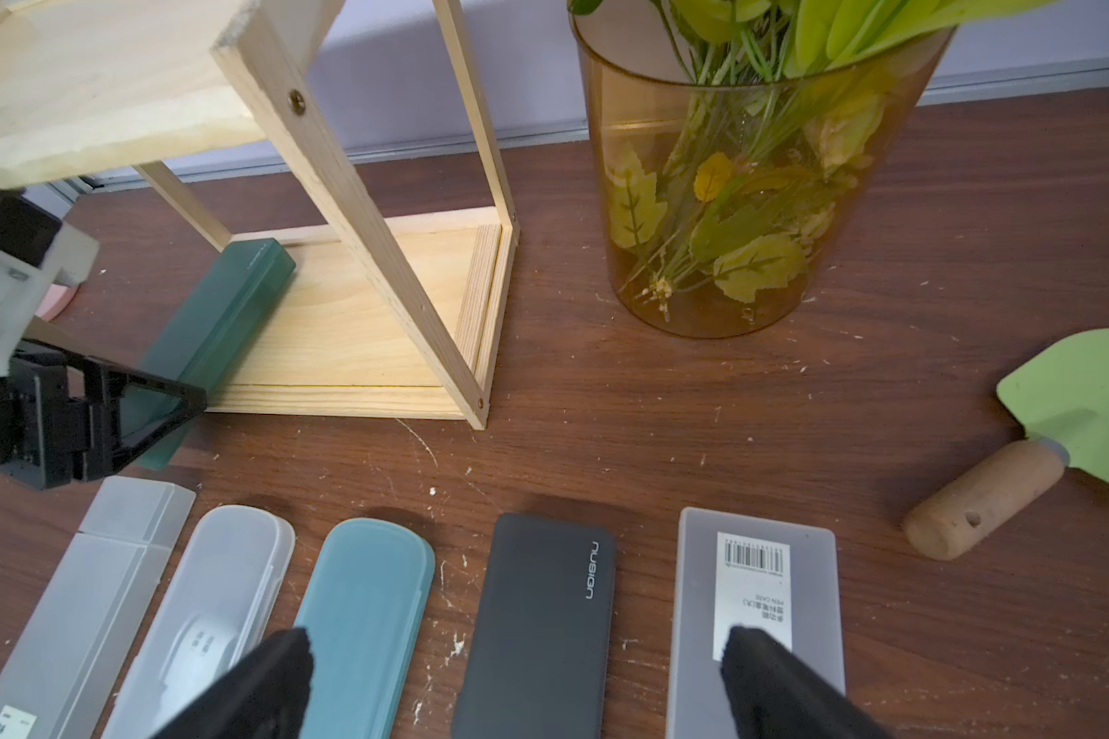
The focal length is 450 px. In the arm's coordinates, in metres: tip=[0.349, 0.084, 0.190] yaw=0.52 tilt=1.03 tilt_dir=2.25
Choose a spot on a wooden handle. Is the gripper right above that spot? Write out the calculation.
Wooden handle: pixel (968, 508)
Where the gripper would land: (575, 678)
Error right in the picture ~ 0.185 m
Error up in the picture ~ 0.061 m
Picture right, in the arm's axes = (cos(yaw), sin(yaw)) = (cos(0.52), sin(0.52)) = (0.868, 0.497)
Picture up, in the arm's axes = (-sin(yaw), cos(yaw)) = (-0.497, 0.868)
Move = error right * picture right + error up * picture up = 0.185 * (0.868, 0.497) + 0.061 * (-0.497, 0.868) = (0.130, 0.145) m
Goal = tip + move = (0.349, 0.084) + (0.130, 0.145) = (0.479, 0.229) m
Distance to move = sqrt(0.130**2 + 0.145**2) = 0.195 m
Lined up (within 0.02 m)? 0.195 >= 0.02, so no
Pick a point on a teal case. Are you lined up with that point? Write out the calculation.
Teal case: pixel (361, 611)
Where the gripper would land: (575, 678)
Error right in the picture ~ -0.127 m
Error up in the picture ~ 0.032 m
Picture right, in the arm's axes = (cos(yaw), sin(yaw)) = (cos(0.52), sin(0.52)) = (0.868, 0.497)
Picture up, in the arm's axes = (-sin(yaw), cos(yaw)) = (-0.497, 0.868)
Move = error right * picture right + error up * picture up = -0.127 * (0.868, 0.497) + 0.032 * (-0.497, 0.868) = (-0.126, -0.035) m
Goal = tip + move = (0.349, 0.084) + (-0.126, -0.035) = (0.223, 0.049) m
Distance to move = sqrt((-0.126)**2 + (-0.035)**2) = 0.131 m
Lined up (within 0.02 m)? 0.131 >= 0.02, so no
